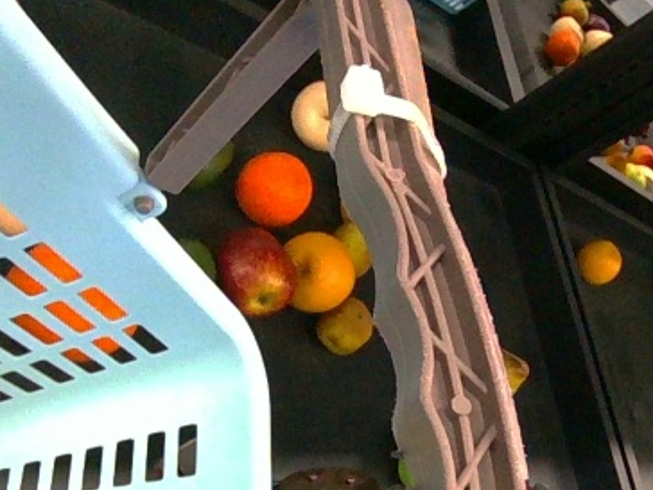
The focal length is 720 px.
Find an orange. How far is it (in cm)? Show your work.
Pixel: (275, 185)
Edges: (235, 189), (311, 189)
Apparent size = 311 - 235 = 76 px
True size ≈ 7.6 cm
Distance from the camera = focal length × true size / apparent size = 720 × 7.6 / 76 = 72.0 cm
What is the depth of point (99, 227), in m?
0.234
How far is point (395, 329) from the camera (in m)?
0.105
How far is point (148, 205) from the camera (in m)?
0.230
